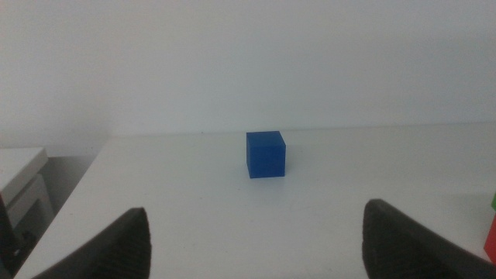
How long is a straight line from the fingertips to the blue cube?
About 36.4 centimetres.
